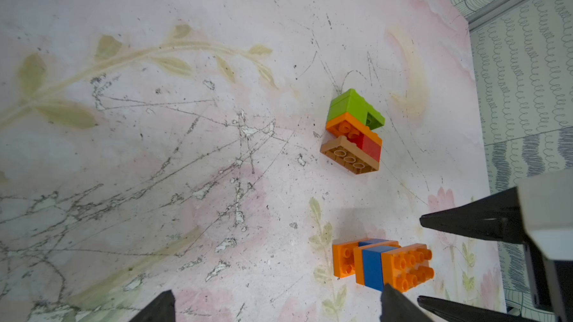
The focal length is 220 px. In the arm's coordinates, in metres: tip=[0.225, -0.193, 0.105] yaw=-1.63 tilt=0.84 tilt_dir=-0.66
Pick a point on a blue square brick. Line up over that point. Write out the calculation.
Blue square brick: pixel (372, 253)
Spot straight below the gripper: (218, 269)
Offset right in the picture ≈ 0.128 m
Offset up in the picture ≈ 0.007 m
Picture right, in the arm's axes = (cos(yaw), sin(yaw)) = (cos(-1.63), sin(-1.63)) = (-0.059, -0.998)
Picture up, in the arm's axes = (-sin(yaw), cos(yaw)) = (0.998, -0.059)
Move = offset right * picture right + offset up * picture up = 0.128 * (-0.059, -0.998) + 0.007 * (0.998, -0.059) = (-0.001, -0.128) m
New position = tip + move = (0.225, -0.193) + (-0.001, -0.128) = (0.224, -0.321) m
Length of the move = sqrt((-0.001)^2 + (-0.128)^2) = 0.128 m
Lined up already (within 0.02 m)? 0.128 >= 0.02, so no
